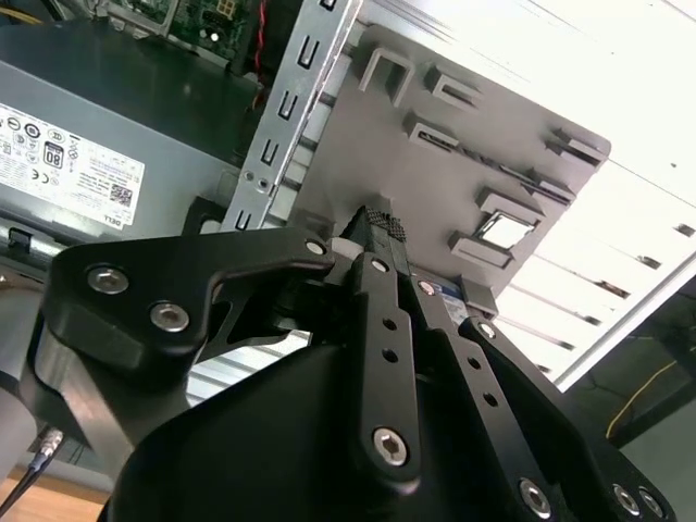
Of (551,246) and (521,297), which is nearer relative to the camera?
(551,246)

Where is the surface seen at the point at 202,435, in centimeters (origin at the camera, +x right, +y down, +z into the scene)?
(-2.1, 2.6, 6.2)

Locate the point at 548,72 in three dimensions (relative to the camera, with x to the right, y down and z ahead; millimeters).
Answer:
(152, -140, 321)

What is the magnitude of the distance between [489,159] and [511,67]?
0.069 metres

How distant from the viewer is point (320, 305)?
0.374 ft

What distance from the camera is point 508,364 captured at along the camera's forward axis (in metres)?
0.111

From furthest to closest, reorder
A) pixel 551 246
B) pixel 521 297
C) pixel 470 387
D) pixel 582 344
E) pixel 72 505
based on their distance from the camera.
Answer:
pixel 72 505 > pixel 582 344 > pixel 521 297 > pixel 551 246 > pixel 470 387

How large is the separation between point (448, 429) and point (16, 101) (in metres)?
0.226

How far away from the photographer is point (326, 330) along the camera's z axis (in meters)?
0.116

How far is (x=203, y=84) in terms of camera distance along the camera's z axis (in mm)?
273

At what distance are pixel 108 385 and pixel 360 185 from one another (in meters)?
0.315

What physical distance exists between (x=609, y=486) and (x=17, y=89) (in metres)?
0.255

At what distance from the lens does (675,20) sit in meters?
0.300

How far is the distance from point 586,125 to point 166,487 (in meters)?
0.383

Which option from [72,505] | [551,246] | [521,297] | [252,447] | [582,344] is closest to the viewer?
[252,447]

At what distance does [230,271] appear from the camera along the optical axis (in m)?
0.092

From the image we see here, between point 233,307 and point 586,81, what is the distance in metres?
0.339

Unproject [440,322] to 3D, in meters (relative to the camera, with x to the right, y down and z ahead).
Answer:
(0.026, 0.018, 0.117)

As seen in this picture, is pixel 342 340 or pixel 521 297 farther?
pixel 521 297

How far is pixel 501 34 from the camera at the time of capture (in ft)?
1.013

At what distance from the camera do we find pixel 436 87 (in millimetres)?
302

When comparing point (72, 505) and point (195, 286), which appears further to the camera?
point (72, 505)

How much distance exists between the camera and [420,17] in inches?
12.02
